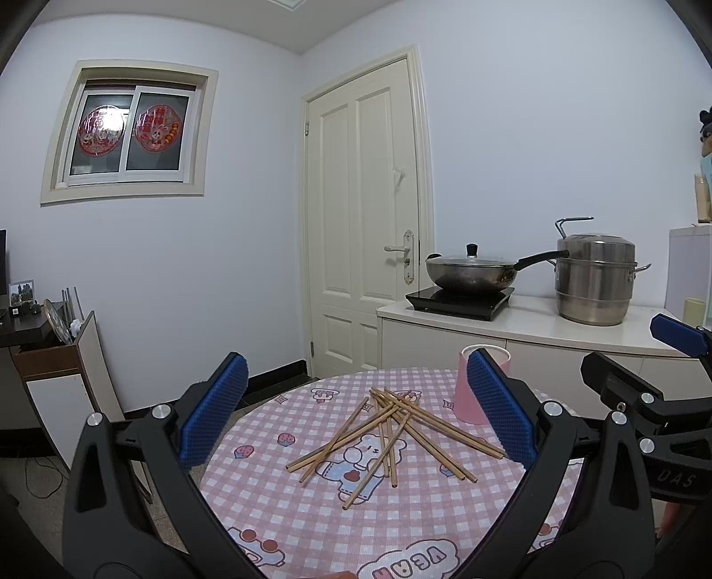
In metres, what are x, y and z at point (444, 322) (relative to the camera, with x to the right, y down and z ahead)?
(0.228, 0.126, 0.693)

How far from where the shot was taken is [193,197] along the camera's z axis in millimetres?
1313

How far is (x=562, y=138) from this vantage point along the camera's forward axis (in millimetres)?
763

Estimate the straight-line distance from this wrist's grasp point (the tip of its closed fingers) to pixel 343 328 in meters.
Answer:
1.570

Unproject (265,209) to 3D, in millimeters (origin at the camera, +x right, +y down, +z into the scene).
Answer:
(-594, -412, 1663)

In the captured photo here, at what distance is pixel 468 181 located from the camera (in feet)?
3.521

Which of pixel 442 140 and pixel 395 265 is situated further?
pixel 395 265

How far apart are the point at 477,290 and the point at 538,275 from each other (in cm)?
39.2

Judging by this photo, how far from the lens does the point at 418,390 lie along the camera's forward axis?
478mm

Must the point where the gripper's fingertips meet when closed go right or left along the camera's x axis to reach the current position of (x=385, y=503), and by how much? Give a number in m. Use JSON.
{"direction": "right", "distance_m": 0.030}

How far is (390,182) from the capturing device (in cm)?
133.5

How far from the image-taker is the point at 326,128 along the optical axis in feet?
5.253

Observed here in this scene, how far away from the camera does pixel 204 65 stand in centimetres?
117.7

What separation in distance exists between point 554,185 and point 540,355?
0.702m

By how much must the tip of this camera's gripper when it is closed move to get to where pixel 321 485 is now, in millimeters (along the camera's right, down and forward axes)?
(-43, 214, 123)

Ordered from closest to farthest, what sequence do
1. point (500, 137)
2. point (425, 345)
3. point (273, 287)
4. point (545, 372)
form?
point (545, 372) → point (425, 345) → point (500, 137) → point (273, 287)

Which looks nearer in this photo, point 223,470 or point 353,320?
point 223,470

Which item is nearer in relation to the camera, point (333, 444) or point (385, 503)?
point (385, 503)

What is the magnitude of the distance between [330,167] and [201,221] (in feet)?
2.761

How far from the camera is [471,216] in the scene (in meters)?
1.087

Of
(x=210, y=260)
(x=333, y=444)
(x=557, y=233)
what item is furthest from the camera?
(x=210, y=260)

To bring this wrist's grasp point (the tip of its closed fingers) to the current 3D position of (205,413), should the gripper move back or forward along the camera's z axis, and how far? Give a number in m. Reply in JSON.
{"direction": "back", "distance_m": 0.059}

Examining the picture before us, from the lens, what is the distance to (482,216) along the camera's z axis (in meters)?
1.053

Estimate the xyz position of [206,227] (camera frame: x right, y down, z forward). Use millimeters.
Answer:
(-866, -266, 1391)

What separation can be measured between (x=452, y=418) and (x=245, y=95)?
1.989 meters

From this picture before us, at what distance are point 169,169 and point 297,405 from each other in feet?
5.025

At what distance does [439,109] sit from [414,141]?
8.18 inches
